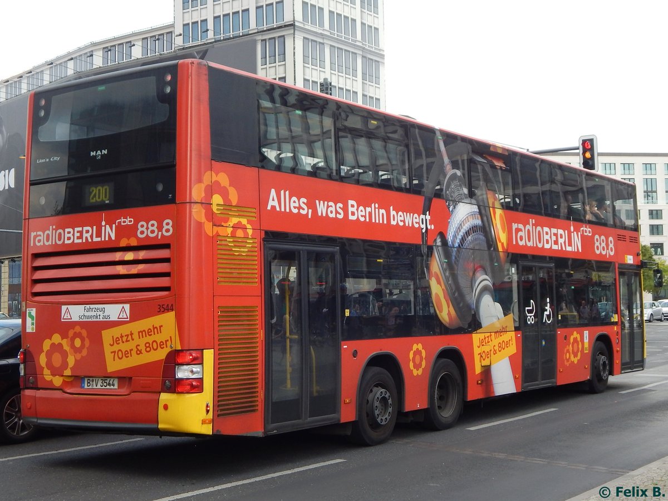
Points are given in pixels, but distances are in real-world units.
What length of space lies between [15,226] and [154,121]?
40831mm

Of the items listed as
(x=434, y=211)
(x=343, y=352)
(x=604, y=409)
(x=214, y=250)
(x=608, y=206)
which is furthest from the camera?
(x=608, y=206)

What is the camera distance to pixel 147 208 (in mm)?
8789

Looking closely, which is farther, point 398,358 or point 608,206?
point 608,206

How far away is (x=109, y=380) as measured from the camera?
8820 mm

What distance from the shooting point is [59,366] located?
30.2 ft

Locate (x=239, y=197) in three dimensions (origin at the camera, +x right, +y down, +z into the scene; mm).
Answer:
(-1025, -571, 9047)

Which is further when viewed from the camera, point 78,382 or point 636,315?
point 636,315

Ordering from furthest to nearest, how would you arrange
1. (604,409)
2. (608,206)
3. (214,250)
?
(608,206) → (604,409) → (214,250)

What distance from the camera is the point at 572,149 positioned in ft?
76.9

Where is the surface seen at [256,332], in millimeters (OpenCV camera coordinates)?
(-834, 883, 9016)

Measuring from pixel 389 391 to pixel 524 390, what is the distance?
411 cm

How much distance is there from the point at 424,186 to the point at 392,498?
5.48 metres

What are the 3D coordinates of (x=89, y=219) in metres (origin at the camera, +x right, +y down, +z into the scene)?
(-2.69, -0.34, 9.16)

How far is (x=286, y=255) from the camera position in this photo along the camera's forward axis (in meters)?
9.57

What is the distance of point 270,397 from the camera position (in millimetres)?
9125

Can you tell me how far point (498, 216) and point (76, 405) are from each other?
310 inches

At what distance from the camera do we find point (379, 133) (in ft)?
37.5

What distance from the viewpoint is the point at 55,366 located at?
923 cm

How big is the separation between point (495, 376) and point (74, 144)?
7.70m

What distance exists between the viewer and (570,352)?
52.5ft

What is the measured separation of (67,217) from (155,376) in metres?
2.19

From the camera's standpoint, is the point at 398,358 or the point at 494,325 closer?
the point at 398,358
